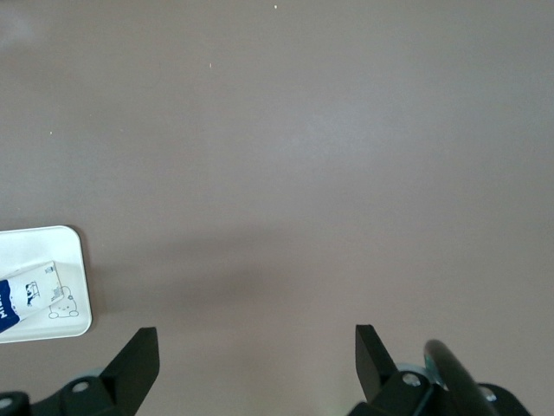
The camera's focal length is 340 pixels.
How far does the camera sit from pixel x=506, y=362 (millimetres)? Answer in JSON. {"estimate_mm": 656}
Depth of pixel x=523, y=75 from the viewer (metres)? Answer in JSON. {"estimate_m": 0.601}
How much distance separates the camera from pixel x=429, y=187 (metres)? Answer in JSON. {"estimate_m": 0.624}
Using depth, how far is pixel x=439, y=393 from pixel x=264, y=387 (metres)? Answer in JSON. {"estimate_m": 0.645}
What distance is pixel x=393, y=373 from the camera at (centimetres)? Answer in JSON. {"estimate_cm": 11.2}
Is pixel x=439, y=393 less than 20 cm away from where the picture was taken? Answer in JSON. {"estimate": true}
